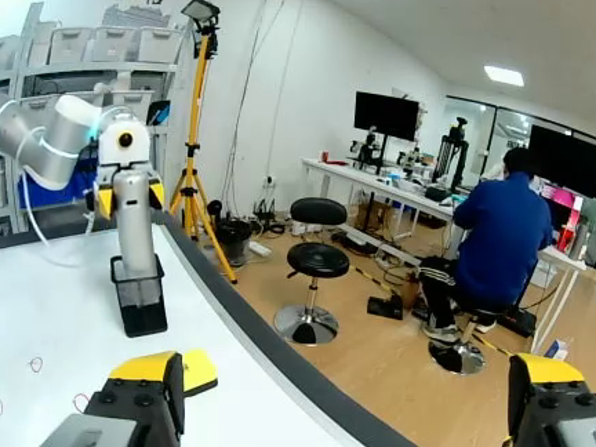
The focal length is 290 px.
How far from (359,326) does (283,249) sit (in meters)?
1.08

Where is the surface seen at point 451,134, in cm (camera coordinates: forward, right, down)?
(367.1, 219.2, -133.3)

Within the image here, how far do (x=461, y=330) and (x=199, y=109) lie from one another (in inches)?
106.86

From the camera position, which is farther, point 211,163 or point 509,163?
point 211,163

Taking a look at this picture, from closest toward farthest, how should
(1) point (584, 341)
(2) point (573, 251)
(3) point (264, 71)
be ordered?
(2) point (573, 251), (1) point (584, 341), (3) point (264, 71)

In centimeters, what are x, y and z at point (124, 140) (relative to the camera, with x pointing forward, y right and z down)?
(36.6, -26.3, -12.3)

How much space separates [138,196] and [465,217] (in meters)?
1.38

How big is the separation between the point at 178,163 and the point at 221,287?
2.22 metres

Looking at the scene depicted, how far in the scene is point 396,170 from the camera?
237.9cm

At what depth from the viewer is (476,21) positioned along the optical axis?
2.15 m

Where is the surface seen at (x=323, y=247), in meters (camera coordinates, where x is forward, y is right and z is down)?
(1.524, 0.133, 0.127)

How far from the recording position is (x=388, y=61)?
3651mm

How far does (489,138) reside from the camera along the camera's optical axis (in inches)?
179.94

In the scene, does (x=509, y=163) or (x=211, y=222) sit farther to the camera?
(x=211, y=222)

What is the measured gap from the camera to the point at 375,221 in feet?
10.67

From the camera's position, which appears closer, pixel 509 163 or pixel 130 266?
pixel 130 266

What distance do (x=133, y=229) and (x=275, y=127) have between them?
2.82 metres

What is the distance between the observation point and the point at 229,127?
104.21 inches

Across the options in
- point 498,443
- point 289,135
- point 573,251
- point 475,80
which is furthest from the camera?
point 475,80

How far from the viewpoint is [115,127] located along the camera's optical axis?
0.35m

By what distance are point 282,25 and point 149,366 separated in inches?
127.18

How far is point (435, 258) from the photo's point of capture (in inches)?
58.67

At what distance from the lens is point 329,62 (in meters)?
3.07
